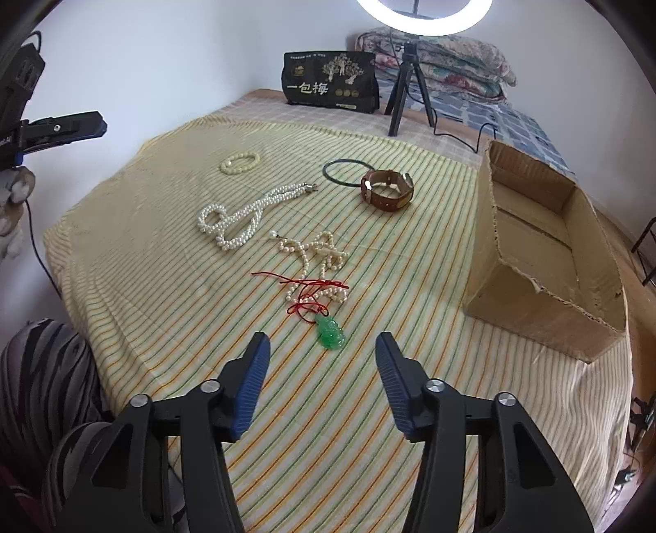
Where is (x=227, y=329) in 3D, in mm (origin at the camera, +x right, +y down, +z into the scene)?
(-71, 42, 177)

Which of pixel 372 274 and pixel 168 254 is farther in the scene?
pixel 168 254

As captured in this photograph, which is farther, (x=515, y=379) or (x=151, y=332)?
(x=151, y=332)

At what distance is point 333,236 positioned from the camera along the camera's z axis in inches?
8.97

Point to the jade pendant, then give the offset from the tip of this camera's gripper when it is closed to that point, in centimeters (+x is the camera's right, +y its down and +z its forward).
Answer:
(331, 333), offset (0.5, 0.6, 4.2)

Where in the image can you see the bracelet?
(240, 162)

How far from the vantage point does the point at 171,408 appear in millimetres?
65

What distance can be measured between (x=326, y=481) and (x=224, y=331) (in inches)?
5.03

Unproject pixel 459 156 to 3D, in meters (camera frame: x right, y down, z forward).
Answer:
(0.229, -0.195, 0.345)

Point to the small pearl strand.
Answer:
(305, 265)

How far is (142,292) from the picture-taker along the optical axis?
20.0 centimetres

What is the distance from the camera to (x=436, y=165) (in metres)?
0.31

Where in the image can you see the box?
[545, 246]

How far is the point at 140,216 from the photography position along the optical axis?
27.3cm

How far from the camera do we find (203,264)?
21.7cm

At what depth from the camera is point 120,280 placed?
0.21 metres

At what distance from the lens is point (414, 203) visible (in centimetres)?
25.7

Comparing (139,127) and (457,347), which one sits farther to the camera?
(139,127)

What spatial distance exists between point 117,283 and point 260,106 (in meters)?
0.54

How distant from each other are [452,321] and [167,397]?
21.9cm

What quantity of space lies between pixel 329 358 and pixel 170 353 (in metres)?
0.12
